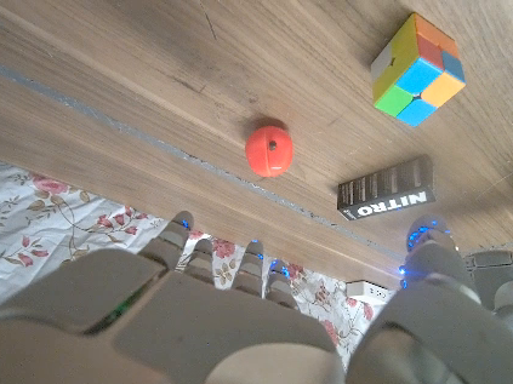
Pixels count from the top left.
Hey, how wide's the multicoloured cube seen at column 417, row 69? Answer in mm.
66
From where this photo was taken, how far away is the multicoloured cube seen at column 417, row 69? Answer in mm.
204
At what distance from the camera does the ball seen at column 268, row 148 appear? Answer in mm.
314
